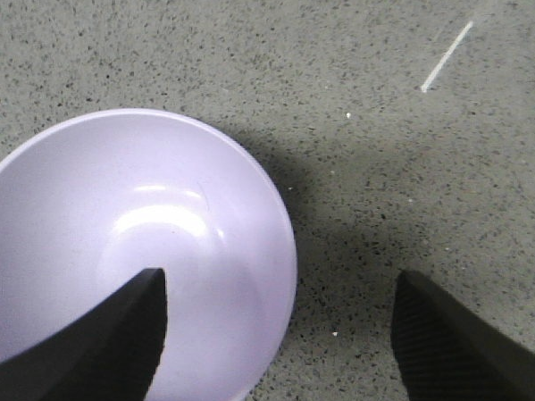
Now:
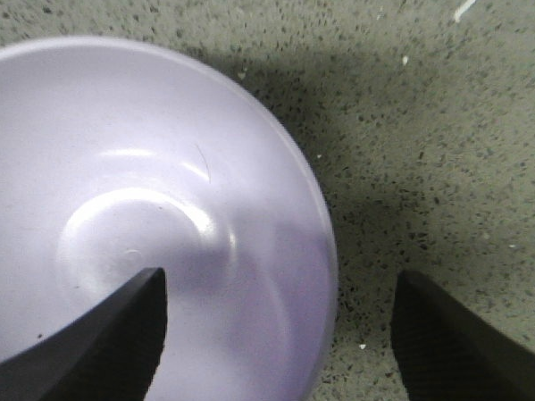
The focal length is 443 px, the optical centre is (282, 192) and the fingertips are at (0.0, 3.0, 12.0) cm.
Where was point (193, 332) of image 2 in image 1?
[196, 322]
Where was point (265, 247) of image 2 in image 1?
[249, 251]
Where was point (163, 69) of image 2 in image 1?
[171, 127]
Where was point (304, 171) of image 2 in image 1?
[274, 196]
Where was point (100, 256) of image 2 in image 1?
[128, 270]
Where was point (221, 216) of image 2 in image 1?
[217, 233]
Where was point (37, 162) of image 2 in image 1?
[84, 202]
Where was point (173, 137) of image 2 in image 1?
[181, 177]
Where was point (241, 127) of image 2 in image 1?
[227, 163]
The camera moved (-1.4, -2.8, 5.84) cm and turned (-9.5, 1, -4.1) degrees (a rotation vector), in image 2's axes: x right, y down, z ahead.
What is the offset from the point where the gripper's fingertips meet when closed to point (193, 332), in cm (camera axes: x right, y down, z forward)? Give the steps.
In image 1: (196, 322)
Lens distortion: small
Without the rotation = (196, 322) rotated by (9.5, -1, 4.1) degrees = (185, 239)
Parallax in y = 239 − 332 = -93 px
Pixels from centre = 239 − 192 = 47 px
Depth = (focal length × move down − pixels from centre × move ahead) / parallax = (443 × (-2.8) − 47 × 5.84) / (-93) = (-1240.4 − 274.48) / (-93) = -1514.88 / (-93) = 16.3 cm
Right of the camera = (x − centre x) × depth / focal length = (193 − 282) × 16.3 / 443 = -3.3 cm
Down from the camera = (y − centre y) × depth / focal length = (332 − 192) × 16.3 / 443 = 5.2 cm
From the fingertips = (right, down, depth) − fingertips = (-3.3, 5.2, 16.3) − (0.0, 3.0, 12.0) = (-3.3, 2.2, 4.3) cm
Is that point where the fingertips would close? no
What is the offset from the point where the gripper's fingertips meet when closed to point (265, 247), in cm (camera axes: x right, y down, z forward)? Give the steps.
In image 1: (249, 251)
Lens distortion: small
Without the rotation = (249, 251) rotated by (9.5, -1, 4.1) degrees = (240, 175)
Parallax in y = 175 − 247 = -72 px
Pixels from centre = 175 − 192 = -17 px
Depth = (focal length × move down − pixels from centre × move ahead) / parallax = (443 × (-2.8) − (-17) × 5.84) / (-72) = (-1240.4 − (-99.28)) / (-72) = -1141.12 / (-72) = 15.8 cm
Right of the camera = (x − centre x) × depth / focal length = (265 − 282) × 15.8 / 443 = -0.6 cm
Down from the camera = (y − centre y) × depth / focal length = (247 − 192) × 15.8 / 443 = 2.0 cm
From the fingertips = (right, down, depth) − fingertips = (-0.6, 2.0, 15.8) − (0.0, 3.0, 12.0) = (-0.6, -1.0, 3.8) cm
Is that point where the fingertips would close? no
